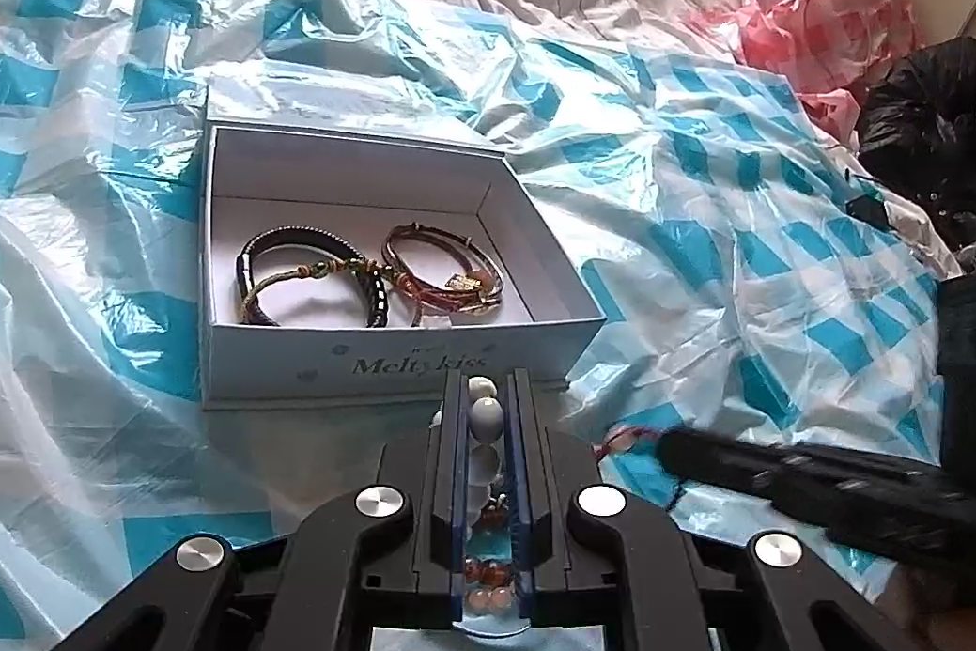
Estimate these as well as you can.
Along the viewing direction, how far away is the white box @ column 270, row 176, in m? Approximately 0.307 m.
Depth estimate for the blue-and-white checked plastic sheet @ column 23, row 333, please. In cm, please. Approximately 17.1 cm.
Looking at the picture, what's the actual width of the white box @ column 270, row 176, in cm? That'd be about 18.9 cm.
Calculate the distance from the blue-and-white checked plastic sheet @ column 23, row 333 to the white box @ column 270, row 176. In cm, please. I'd say 16.5 cm.
